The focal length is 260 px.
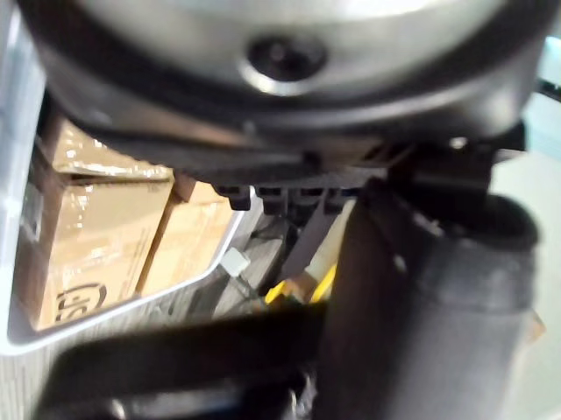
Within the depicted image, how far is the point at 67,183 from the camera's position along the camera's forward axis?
0.958ft

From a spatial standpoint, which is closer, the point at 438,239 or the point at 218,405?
the point at 438,239

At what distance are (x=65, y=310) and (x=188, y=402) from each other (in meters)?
0.429

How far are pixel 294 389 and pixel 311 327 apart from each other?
22mm

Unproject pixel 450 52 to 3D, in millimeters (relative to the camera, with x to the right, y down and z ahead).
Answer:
(24, -26, 39)

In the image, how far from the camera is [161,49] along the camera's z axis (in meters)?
0.041

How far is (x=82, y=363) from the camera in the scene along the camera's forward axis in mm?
102

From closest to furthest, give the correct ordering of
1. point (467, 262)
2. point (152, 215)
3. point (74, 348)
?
point (467, 262)
point (74, 348)
point (152, 215)

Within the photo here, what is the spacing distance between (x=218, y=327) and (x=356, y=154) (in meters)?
0.091

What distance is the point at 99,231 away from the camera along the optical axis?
362 mm

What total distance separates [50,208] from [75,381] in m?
0.291

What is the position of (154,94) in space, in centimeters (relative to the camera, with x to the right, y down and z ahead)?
(-2.3, -2.2, 4.5)

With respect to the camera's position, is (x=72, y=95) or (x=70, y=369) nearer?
(x=72, y=95)

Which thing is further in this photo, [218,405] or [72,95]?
[218,405]

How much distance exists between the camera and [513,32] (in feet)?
0.122

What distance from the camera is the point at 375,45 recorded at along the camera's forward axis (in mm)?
39

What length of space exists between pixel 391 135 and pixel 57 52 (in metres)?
0.057

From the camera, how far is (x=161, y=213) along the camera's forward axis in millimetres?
428

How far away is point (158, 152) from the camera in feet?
0.190

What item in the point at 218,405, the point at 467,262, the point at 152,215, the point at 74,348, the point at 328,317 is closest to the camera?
the point at 467,262

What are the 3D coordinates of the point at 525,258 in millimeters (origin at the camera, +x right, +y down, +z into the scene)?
(30, 4, 34)

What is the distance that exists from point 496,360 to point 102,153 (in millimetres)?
373

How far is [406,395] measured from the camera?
4.2cm
